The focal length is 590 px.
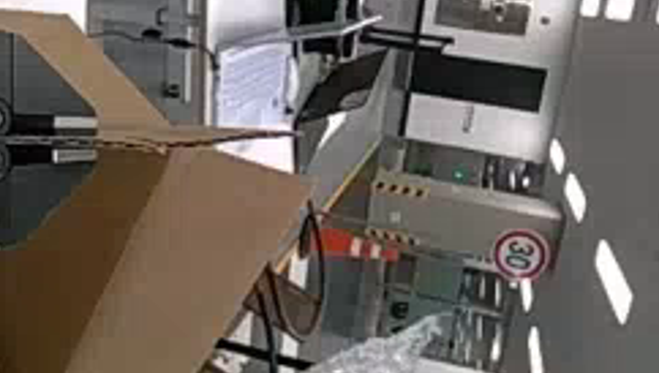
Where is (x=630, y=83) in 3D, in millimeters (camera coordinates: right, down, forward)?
(3000, -1036, 5771)

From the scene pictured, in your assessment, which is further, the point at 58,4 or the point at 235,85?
the point at 235,85

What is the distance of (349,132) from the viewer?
7051 mm

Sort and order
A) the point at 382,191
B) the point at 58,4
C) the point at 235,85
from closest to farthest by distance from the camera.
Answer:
the point at 58,4 → the point at 235,85 → the point at 382,191

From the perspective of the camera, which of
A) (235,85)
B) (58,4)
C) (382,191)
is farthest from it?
(382,191)

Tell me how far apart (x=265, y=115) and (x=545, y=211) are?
23.506 feet

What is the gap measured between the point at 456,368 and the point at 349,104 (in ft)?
31.071

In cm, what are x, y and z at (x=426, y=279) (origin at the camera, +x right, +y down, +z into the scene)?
(166.4, 157.9, 1030.6)

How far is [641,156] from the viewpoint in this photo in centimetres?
504.7

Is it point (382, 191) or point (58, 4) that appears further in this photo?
point (382, 191)

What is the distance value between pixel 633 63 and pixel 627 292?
2336 millimetres

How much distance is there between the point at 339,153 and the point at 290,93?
513.7 centimetres

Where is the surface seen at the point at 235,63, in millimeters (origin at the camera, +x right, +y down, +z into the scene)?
(-178, -234, 1105)

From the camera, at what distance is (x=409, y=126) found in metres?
9.995

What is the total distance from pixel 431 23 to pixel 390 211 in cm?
343.7

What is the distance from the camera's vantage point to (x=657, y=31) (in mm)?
5152

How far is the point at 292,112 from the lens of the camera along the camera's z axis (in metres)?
1.516

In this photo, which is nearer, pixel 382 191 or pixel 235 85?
pixel 235 85

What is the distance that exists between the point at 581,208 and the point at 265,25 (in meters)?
6.503

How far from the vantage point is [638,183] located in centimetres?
504.2

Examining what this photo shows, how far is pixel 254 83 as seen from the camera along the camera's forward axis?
3.992 ft

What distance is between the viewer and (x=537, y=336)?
7.954 meters

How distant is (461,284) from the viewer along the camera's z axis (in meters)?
10.191
